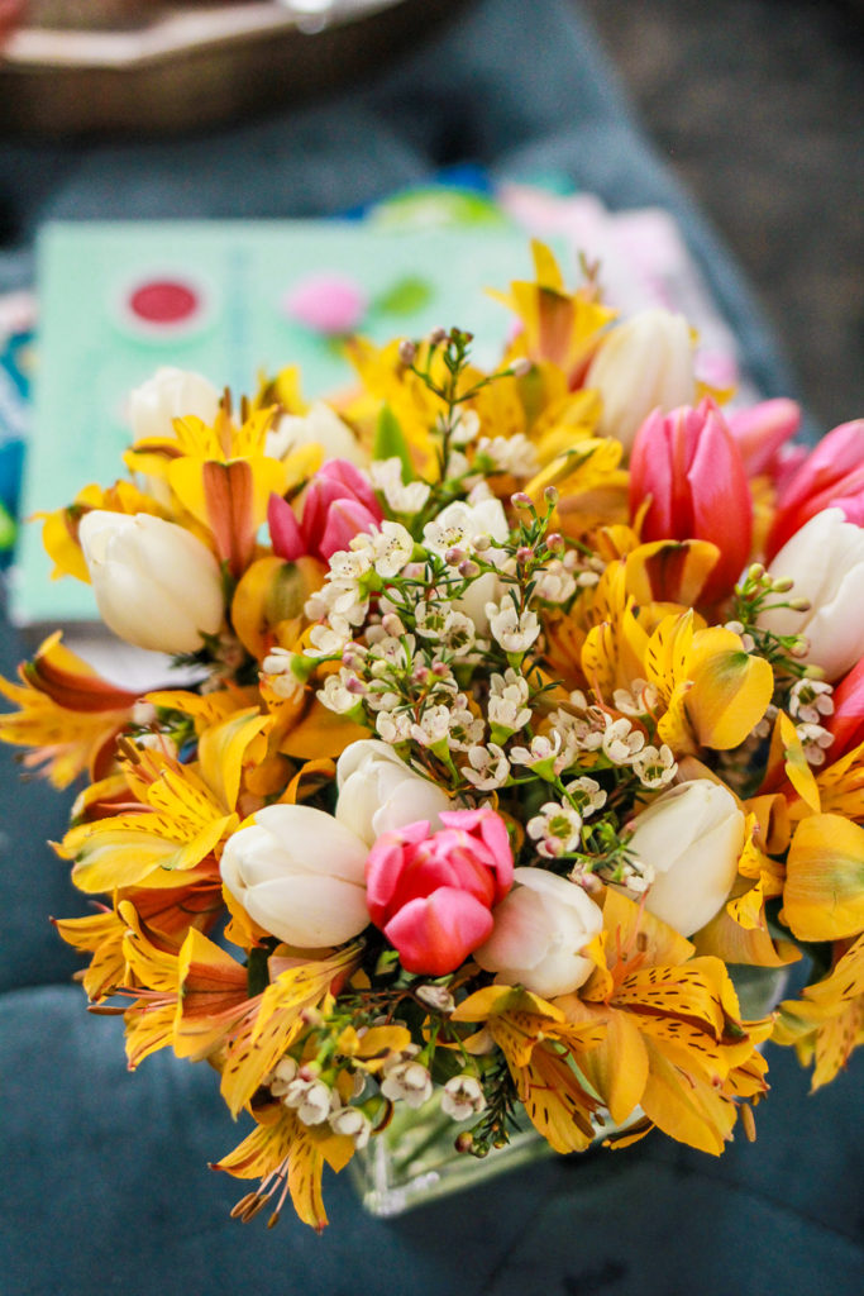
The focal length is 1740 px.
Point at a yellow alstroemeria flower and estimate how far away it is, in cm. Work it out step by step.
Location: (664, 1030)
Edges: (605, 896), (721, 1149)
Size in pixels = √((721 − 605)² + (1149 − 896)²) = 278 px
True size ≈ 6.6 cm
Depth = focal length × true size / size in pixels = 1740 × 6.6 / 278 = 41.3 cm
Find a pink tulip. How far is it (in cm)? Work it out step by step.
Location: (695, 489)
Edges: (658, 411), (731, 587)
Size in pixels = √((731 − 658)² + (587 − 411)²) = 191 px
True size ≈ 5.0 cm
Depth = focal length × true size / size in pixels = 1740 × 5.0 / 191 = 45.5 cm
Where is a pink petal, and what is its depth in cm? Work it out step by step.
Location: (439, 930)
Edges: (397, 949), (487, 910)
Size in pixels = √((487 − 397)² + (949 − 910)²) = 98 px
True size ≈ 2.2 cm
Depth = focal length × true size / size in pixels = 1740 × 2.2 / 98 = 39.1 cm
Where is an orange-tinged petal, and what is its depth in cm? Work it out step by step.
Location: (617, 1066)
Edges: (616, 1011), (617, 1124)
Size in pixels = √((617 − 616)² + (1124 − 1011)²) = 113 px
True size ≈ 2.6 cm
Depth = focal length × true size / size in pixels = 1740 × 2.6 / 113 = 40.0 cm
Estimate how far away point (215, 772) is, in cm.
43.4
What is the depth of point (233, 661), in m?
0.480
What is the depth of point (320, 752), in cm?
44.0
